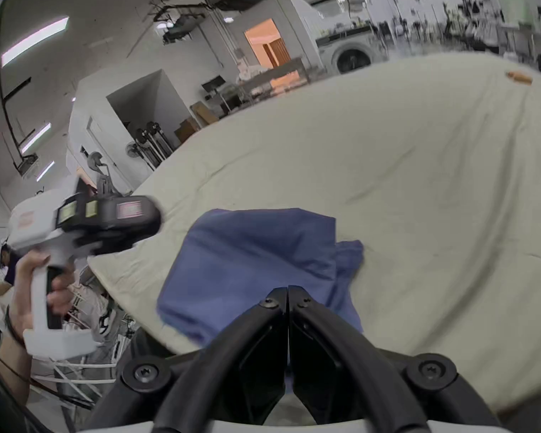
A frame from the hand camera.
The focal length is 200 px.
Which is closer: the surface at 157,71, the surface at 265,34? Answer in a sentence.
That's the surface at 157,71.
Of the surface at 410,169 and the surface at 242,166, which sits deeper in the scene? Answer in a sentence.
It would be the surface at 242,166.
What depth does the camera see the surface at 465,146 at? Tell me briefly.
About 0.179 metres from the camera.
What's the camera's distance to the surface at 461,165? Tell me briefly.
Looks like 0.170 metres.
Checking: how far is the surface at 144,141 from my camera right now? Tell me briefly.
3.436 metres from the camera.
